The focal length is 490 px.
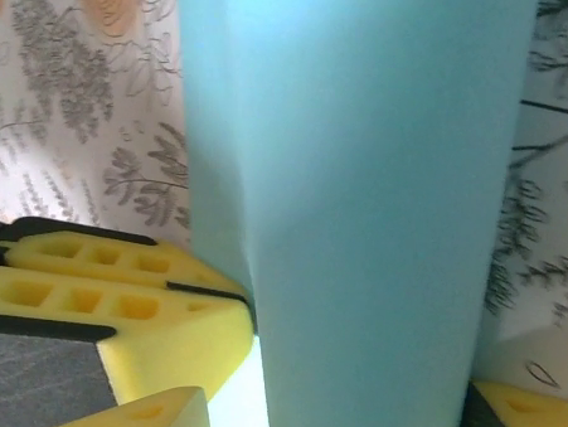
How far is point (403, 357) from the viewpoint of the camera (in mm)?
82

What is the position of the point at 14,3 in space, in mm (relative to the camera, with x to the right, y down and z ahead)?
(-109, -86, 210)

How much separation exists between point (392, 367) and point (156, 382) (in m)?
0.052

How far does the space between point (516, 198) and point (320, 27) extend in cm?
4.0

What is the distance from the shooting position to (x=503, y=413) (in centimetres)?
7.3

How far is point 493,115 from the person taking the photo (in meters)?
0.067

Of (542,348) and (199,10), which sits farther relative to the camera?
(199,10)

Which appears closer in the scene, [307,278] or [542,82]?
[542,82]

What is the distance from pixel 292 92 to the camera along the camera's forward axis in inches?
3.07

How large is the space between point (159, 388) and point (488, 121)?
8.5 centimetres

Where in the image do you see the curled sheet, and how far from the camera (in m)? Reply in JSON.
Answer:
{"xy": [363, 169], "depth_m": 0.073}

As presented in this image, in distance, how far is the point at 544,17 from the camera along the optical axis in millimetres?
65

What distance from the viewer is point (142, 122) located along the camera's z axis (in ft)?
0.510

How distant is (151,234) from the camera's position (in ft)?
0.559

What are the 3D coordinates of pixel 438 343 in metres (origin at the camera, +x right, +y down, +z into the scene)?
(0.026, 0.022, 0.081)

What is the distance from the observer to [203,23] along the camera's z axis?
0.389 ft

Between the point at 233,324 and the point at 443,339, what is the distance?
0.188ft

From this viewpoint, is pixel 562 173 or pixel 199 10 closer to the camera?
pixel 562 173
